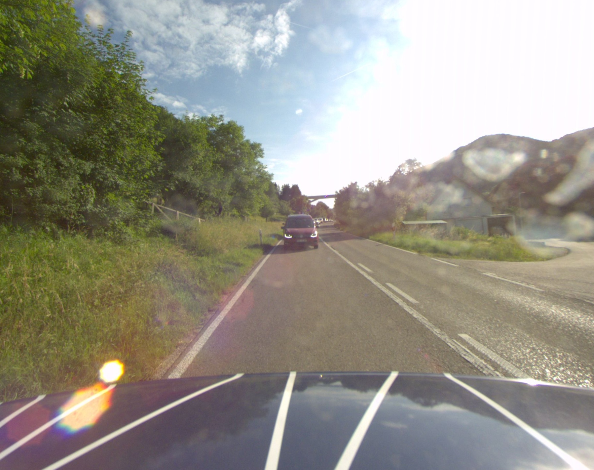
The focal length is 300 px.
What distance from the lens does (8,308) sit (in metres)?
4.35

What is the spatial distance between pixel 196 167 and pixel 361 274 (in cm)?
1711

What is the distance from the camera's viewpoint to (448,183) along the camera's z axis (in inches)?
1687

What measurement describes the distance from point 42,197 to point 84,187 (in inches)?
118

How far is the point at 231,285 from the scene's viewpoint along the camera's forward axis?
7345mm

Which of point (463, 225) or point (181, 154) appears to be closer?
point (181, 154)

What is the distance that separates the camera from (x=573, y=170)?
38.5m

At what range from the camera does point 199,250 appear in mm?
13134

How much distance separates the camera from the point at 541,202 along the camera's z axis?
39.4 m

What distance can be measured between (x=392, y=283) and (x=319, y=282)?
1805 millimetres

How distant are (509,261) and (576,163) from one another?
41.8 meters

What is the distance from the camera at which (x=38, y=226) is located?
22.2 feet

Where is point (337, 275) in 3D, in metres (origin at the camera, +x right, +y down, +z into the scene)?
(1.14, 1.14, 8.72)

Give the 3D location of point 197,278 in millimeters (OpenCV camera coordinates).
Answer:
(-2455, 1052, 7379)

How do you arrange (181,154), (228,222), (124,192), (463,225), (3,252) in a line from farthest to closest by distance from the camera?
(463,225), (228,222), (181,154), (124,192), (3,252)

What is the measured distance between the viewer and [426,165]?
32.3 meters

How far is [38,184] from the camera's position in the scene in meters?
6.46

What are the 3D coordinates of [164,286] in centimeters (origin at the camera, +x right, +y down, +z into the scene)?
(-307, 117, 696)

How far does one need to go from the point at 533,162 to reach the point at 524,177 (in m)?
2.41

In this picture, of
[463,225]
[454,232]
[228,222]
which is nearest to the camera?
[228,222]

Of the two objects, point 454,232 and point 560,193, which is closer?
point 454,232

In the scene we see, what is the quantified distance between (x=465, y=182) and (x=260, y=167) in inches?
1133

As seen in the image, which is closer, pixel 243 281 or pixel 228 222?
pixel 243 281
